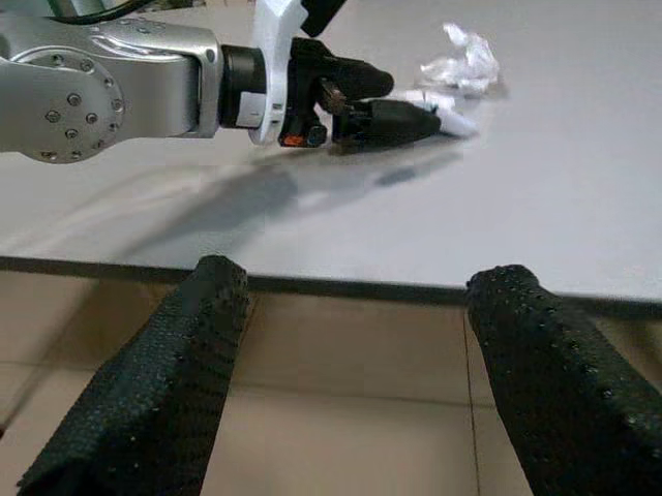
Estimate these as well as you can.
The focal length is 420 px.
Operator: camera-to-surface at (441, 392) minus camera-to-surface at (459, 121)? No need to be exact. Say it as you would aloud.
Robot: Fifty-five centimetres
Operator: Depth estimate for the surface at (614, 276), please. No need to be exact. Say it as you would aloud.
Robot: Nineteen centimetres
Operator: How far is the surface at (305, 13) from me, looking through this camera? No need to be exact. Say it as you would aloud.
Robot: Twenty-two centimetres
